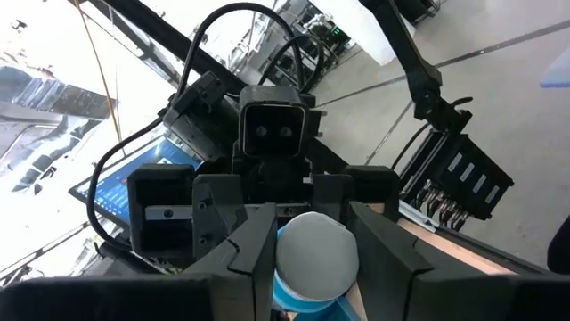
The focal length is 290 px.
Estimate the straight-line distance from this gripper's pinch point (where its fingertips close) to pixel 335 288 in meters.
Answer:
0.03

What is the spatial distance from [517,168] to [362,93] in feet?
9.12

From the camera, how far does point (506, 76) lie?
1861mm

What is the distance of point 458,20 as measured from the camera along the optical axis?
3003 mm

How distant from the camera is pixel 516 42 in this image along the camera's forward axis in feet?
6.53

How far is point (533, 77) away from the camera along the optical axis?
1.66 meters

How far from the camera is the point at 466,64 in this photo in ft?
7.71

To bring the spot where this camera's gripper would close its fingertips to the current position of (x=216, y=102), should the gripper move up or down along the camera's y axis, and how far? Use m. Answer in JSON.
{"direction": "up", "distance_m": 0.072}

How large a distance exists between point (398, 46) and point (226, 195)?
0.60 m

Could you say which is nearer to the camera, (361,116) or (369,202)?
(369,202)

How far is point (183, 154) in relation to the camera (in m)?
1.40

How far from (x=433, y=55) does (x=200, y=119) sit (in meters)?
3.35

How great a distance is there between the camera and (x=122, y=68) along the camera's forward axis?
3131 millimetres

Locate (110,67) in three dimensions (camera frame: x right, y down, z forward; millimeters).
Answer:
(-1903, -1031, 3079)

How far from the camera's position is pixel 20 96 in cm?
270.6

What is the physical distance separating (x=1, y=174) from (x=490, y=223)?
4.19 m

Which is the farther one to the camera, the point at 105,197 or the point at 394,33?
the point at 105,197

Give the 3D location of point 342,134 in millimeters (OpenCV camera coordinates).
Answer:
(689, -363, 3627)

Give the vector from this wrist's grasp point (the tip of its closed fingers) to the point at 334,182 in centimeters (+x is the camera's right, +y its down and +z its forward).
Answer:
(2.1, -0.6, 8.0)

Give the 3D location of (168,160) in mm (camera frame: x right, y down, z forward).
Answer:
(-521, -10, 1263)

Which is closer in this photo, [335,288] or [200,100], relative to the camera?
[335,288]

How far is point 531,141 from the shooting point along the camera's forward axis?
140.7 centimetres

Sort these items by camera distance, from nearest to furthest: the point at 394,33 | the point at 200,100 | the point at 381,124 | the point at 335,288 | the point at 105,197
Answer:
the point at 335,288, the point at 200,100, the point at 394,33, the point at 105,197, the point at 381,124

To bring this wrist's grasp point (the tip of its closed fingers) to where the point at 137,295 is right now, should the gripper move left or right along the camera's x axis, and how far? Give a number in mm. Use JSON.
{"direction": "left", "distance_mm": 29}

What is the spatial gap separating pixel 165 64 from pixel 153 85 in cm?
31.9

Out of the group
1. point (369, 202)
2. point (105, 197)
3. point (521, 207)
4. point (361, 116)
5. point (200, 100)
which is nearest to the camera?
point (369, 202)

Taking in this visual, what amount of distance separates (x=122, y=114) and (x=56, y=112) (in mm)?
614
